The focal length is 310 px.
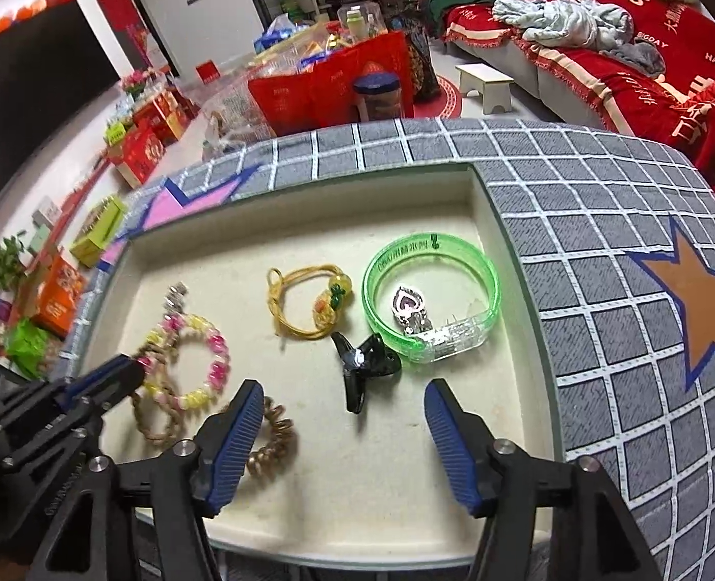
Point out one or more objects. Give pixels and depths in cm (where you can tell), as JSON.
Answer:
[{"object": "yellow cord tie", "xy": [311, 306]}, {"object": "tray", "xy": [402, 469], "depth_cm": 12.7}, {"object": "heart pendant", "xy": [410, 308], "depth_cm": 16.5}, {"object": "green bangle", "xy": [430, 288]}, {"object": "black hair clip", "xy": [364, 367], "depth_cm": 14.1}]

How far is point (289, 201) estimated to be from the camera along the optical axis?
8.17 inches

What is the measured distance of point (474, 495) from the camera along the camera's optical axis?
0.062 metres

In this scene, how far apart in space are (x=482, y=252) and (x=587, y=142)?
0.214 meters

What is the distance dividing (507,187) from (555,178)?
0.170ft

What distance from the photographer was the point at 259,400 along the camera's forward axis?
0.109 meters

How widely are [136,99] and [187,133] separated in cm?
58.9

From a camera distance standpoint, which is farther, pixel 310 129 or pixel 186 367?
pixel 310 129

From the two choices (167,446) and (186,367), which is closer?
(167,446)

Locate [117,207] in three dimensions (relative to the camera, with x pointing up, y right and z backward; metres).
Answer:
(0.495, -1.349, -1.352)

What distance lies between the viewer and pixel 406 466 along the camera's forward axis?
0.418 feet

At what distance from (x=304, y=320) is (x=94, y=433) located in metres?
0.135

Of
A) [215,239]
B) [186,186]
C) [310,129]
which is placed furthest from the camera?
[310,129]

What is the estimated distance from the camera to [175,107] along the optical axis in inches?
75.02

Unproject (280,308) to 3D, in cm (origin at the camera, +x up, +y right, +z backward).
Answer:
(-1.1, -4.7, -18.7)

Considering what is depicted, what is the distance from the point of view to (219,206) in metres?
0.213

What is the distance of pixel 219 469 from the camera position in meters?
0.067

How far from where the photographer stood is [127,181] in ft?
5.223
